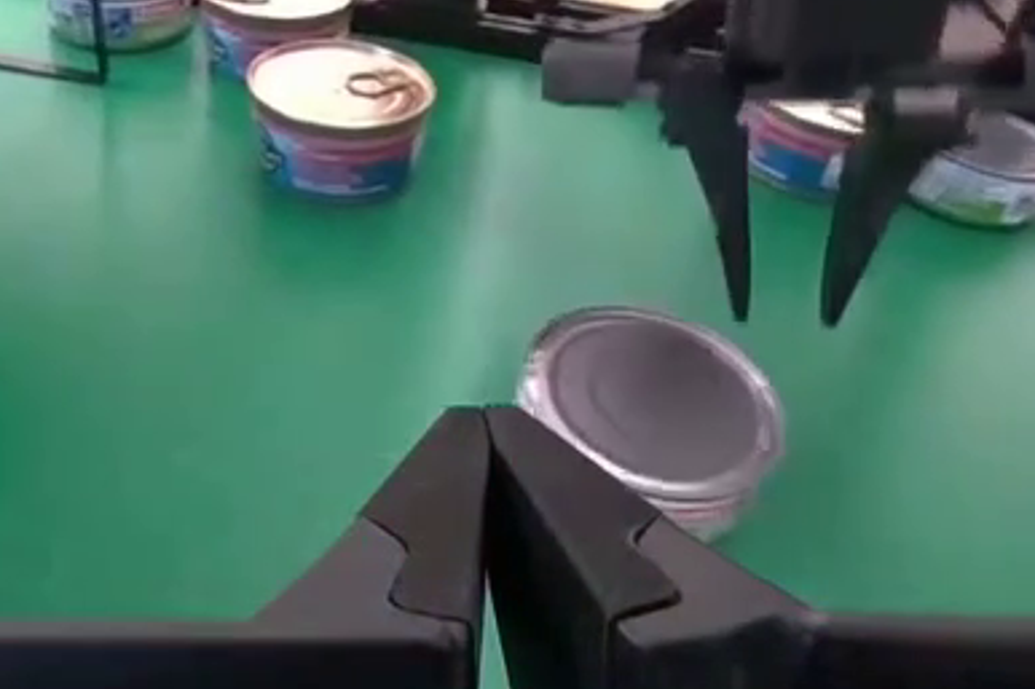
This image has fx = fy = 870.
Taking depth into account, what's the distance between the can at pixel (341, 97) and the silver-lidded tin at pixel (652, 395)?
roughly 8.2 in
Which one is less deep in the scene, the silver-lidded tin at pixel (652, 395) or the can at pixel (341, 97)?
the silver-lidded tin
